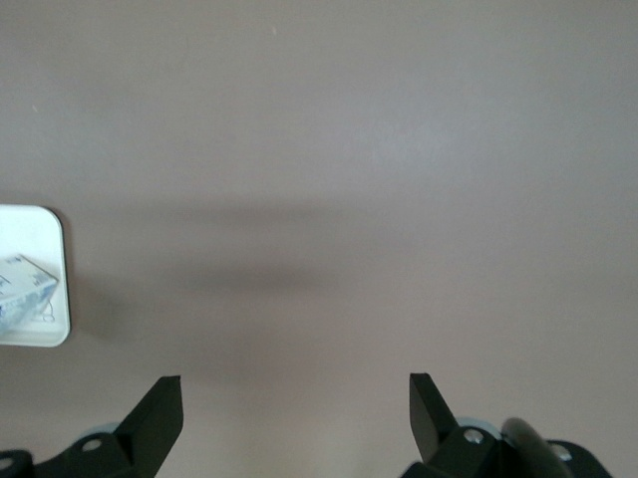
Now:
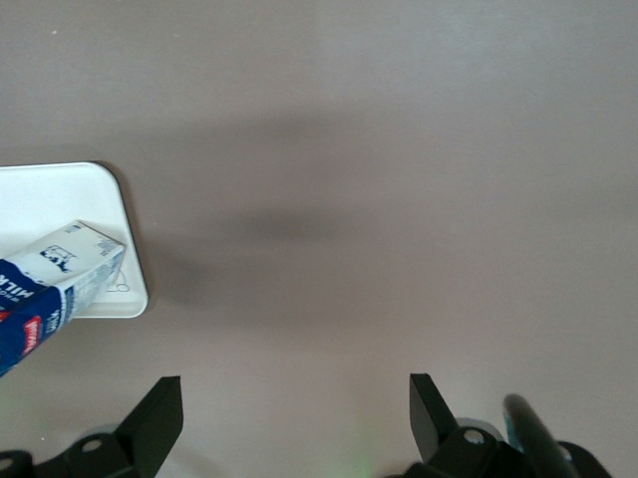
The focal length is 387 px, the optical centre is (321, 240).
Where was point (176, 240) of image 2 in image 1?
[104, 279]
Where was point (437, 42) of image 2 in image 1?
[318, 149]
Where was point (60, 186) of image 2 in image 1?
[10, 224]
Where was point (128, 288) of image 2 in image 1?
[53, 319]
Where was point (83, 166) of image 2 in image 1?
[33, 209]
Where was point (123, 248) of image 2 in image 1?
[55, 282]
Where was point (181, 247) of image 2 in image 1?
[107, 286]
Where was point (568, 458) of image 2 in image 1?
on the gripper
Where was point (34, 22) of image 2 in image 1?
[21, 99]
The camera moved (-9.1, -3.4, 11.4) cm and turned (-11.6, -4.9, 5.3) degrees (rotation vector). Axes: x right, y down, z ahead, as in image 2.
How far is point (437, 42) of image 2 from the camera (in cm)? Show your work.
In image 1: (318, 149)
Lens distortion: small
With the camera's turn undone = (318, 149) rotated by (11.6, 4.9, -5.3) degrees = (339, 60)
Disparity in x = 339 - 437 = -98 px
Pixels from centre = 339 - 321 = 18 px
Depth = (focal length × move right - pixels from centre × move ahead) / disparity = (387 × (-9.1) - 18 × 11.4) / (-98) = (-3521.7 - 205.2) / (-98) = -3726.9 / (-98) = 38.0 cm
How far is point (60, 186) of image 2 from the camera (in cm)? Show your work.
In image 1: (10, 224)
Lens distortion: small
With the camera's turn undone = (10, 224) rotated by (11.6, 4.9, -5.3) degrees = (52, 174)
Disparity in y = 174 - 186 = -12 px
Pixels from centre = 174 - 240 = -66 px
Depth = (focal length × move down - pixels from centre × move ahead) / disparity = (387 × (-3.4) - (-66) × 11.4) / (-12) = (-1315.8 - (-752.4)) / (-12) = -563.4 / (-12) = 46.9 cm
